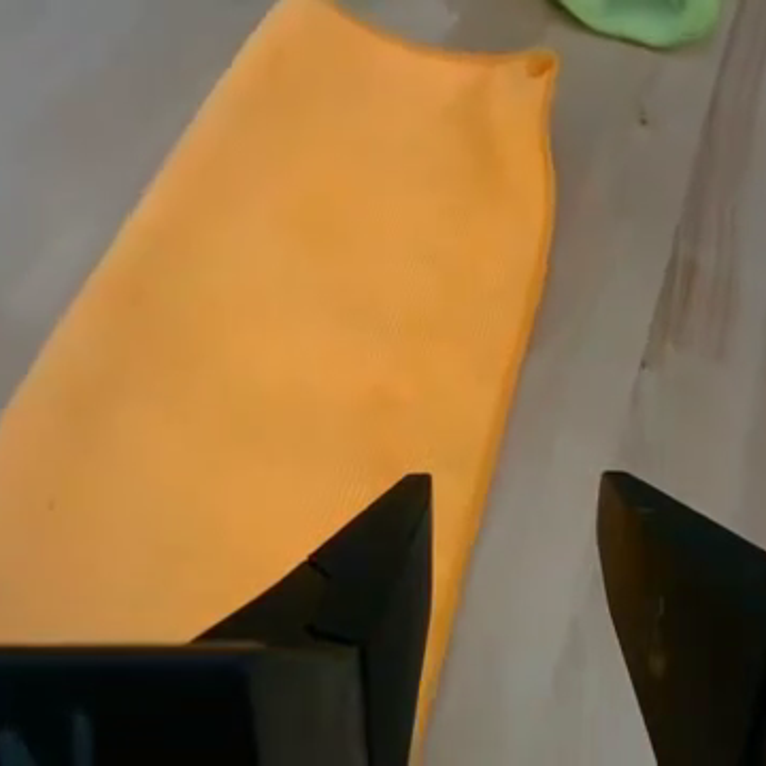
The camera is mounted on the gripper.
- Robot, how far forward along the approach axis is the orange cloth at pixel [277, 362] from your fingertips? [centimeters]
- 14.1 cm forward.
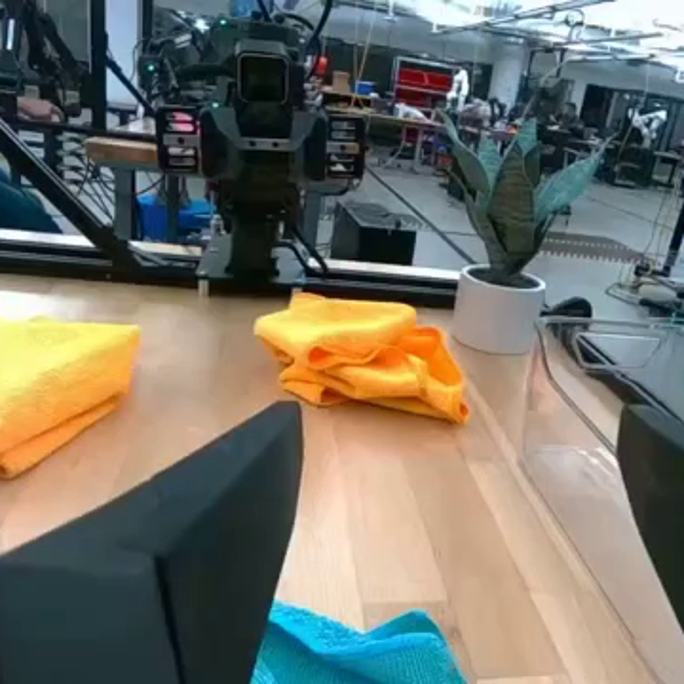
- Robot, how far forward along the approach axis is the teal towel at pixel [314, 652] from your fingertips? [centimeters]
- 8.4 cm forward.
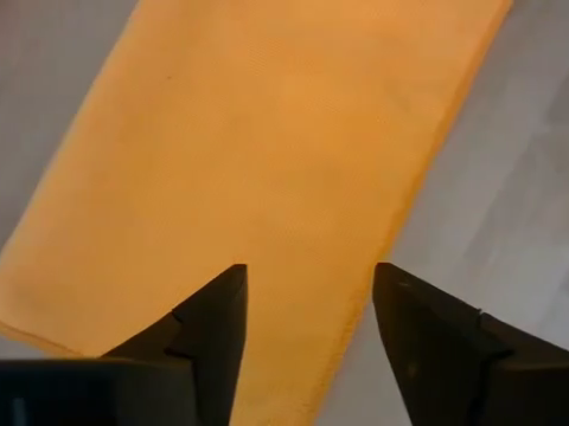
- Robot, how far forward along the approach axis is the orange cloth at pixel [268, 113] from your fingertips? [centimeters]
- 9.3 cm forward.
